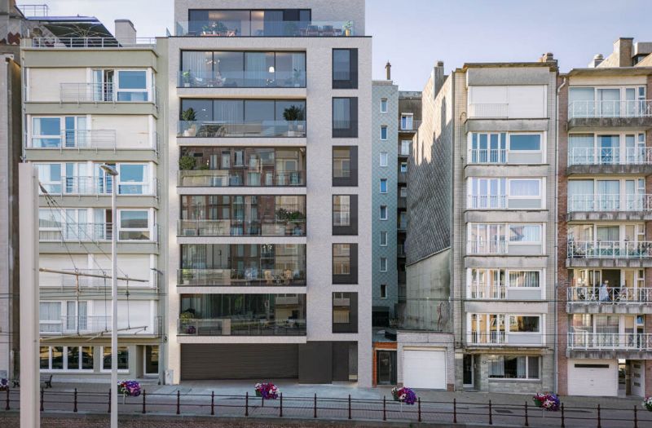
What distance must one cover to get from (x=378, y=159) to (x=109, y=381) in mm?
28809

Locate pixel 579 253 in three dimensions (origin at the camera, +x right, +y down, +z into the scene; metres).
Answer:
(13.29, 2.05, 28.36)

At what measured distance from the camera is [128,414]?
21203mm

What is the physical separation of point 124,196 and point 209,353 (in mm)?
9800

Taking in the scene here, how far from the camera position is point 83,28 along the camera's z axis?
103ft

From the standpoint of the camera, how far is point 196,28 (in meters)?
30.6

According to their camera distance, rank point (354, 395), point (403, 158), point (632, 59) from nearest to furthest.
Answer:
point (354, 395) → point (632, 59) → point (403, 158)

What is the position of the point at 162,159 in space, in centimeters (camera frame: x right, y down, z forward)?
(-908, -303, 3000)

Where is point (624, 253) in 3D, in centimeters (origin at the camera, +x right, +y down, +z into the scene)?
(1566, 205, 2831)

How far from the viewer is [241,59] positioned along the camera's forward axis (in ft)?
99.7

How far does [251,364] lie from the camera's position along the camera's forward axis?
30.2m

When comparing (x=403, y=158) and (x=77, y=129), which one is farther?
(x=403, y=158)

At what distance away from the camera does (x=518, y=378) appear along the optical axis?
2834 centimetres

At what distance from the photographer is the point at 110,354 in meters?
29.2

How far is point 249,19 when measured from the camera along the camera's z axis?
31156 millimetres

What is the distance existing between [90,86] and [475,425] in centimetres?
2554

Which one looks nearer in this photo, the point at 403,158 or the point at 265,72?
the point at 265,72

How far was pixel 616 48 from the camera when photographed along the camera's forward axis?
31.6 meters

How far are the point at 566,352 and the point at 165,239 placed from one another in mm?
22115

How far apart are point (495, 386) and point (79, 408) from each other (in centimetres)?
1993

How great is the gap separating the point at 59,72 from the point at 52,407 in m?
17.7

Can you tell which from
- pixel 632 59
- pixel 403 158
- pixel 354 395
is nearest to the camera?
pixel 354 395

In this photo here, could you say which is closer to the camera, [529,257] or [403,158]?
[529,257]
